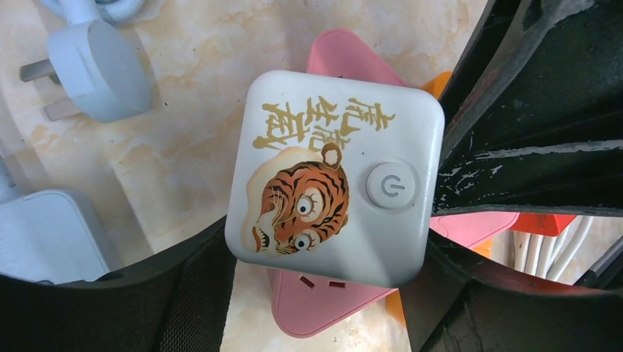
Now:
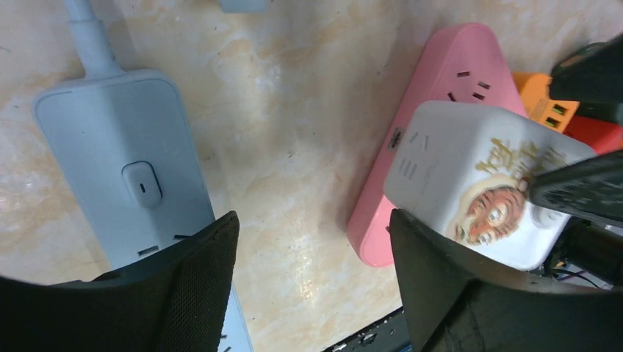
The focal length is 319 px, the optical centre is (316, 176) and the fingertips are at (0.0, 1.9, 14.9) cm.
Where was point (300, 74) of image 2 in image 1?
[214, 164]
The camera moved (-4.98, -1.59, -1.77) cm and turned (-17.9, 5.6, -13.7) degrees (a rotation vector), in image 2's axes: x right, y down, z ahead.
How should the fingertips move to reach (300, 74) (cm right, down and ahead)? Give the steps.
Same point in image 1: (214, 164)
Lens distortion: small
Without the rotation = (214, 164) rotated by (17.9, -5.6, 13.7) degrees = (188, 26)
Disparity in x = 188 - 300 = -112 px
Pixels from centre = 188 - 316 = -128 px
Depth = (focal length × move right - pixels from centre × move ahead) / disparity = (319 × (-4.98) - (-128) × (-1.77)) / (-112) = (-1588.62 - 226.56) / (-112) = -1815.18 / (-112) = 16.2 cm
Right of the camera = (x - centre x) × depth / focal length = (300 - 316) × 16.2 / 319 = -0.8 cm
Down from the camera = (y - centre y) × depth / focal length = (74 - 176) × 16.2 / 319 = -5.2 cm
Offset = (right, down, depth) - fingertips = (-0.8, -5.2, 16.2) - (0.0, 1.9, 14.9) = (-0.8, -7.1, 1.3) cm
If I closed now, would that point be between the fingertips? no
